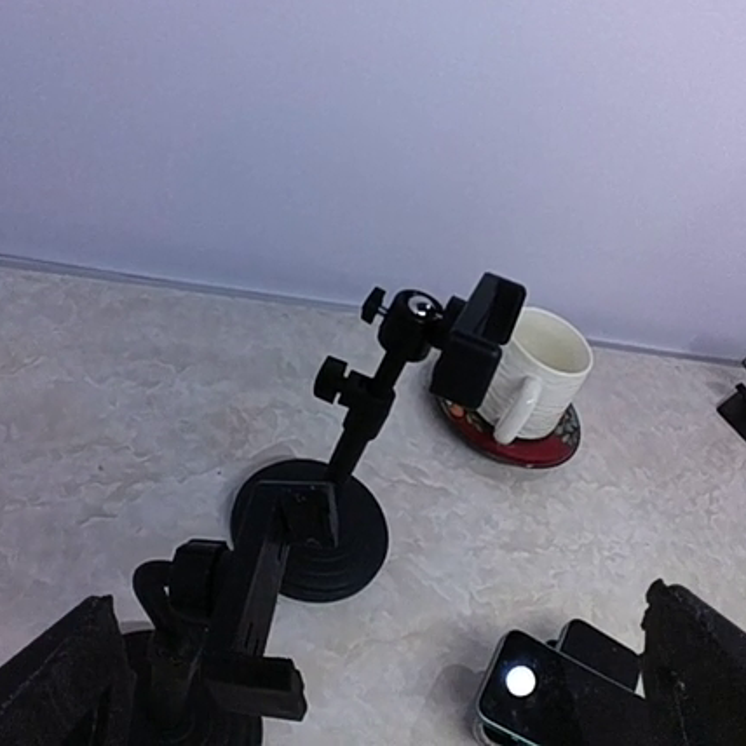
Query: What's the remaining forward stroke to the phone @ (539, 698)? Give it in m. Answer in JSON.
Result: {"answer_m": 0.127}
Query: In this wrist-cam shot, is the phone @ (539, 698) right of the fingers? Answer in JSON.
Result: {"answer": true}
